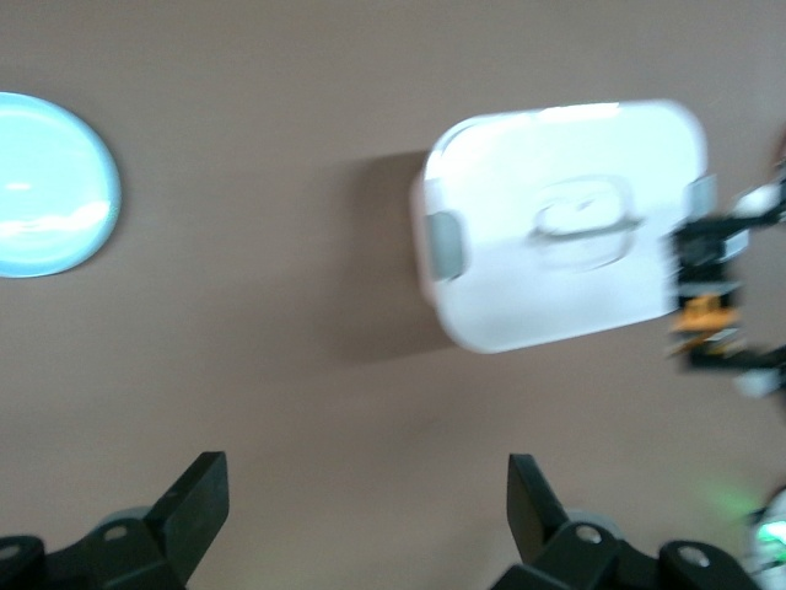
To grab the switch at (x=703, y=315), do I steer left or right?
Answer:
Right
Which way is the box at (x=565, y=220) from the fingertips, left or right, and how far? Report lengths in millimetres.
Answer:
Right: 186 millimetres
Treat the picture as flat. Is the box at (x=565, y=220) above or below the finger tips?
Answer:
Above
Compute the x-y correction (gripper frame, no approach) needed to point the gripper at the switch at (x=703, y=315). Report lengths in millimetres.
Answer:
Right: 147 millimetres; up: 51 millimetres
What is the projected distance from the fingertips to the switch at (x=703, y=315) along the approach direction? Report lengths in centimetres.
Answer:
5.2 centimetres
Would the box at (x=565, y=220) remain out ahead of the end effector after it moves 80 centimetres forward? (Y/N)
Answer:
N
